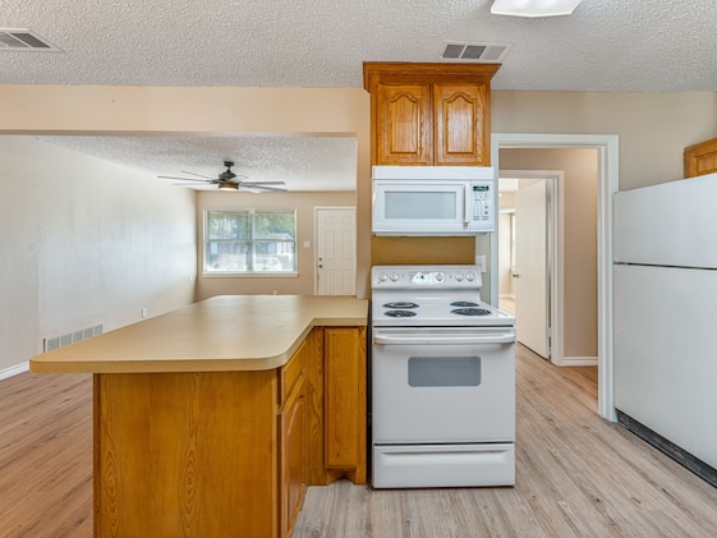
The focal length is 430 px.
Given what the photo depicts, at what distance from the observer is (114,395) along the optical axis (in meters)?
1.46

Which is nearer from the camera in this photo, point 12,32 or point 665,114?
point 12,32

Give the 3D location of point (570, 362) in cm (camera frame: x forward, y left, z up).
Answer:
(424, -213, -94)

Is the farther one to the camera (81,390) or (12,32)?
(81,390)

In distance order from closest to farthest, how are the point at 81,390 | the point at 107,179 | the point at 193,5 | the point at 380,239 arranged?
the point at 193,5 → the point at 380,239 → the point at 81,390 → the point at 107,179

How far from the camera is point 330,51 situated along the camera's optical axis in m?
2.42

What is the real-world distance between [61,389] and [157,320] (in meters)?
2.34

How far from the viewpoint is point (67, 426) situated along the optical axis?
298cm

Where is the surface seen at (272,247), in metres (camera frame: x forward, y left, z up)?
(8.18, 1.59, 0.41)

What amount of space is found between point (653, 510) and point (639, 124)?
2.44m

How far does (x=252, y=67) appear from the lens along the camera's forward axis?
2.66m

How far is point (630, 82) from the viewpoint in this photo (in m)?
2.77

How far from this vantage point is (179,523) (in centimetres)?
147

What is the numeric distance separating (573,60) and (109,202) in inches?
210

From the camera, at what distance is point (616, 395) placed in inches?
115

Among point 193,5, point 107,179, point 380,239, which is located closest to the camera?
point 193,5

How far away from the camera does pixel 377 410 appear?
211 centimetres

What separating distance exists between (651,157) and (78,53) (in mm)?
3685

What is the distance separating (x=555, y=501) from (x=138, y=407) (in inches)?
73.3

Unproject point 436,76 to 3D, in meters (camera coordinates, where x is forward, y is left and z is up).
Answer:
(2.55, -0.47, 1.15)

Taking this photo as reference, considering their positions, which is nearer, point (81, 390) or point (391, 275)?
point (391, 275)

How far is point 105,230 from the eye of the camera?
5.45m

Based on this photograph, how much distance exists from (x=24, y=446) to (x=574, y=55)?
13.0ft
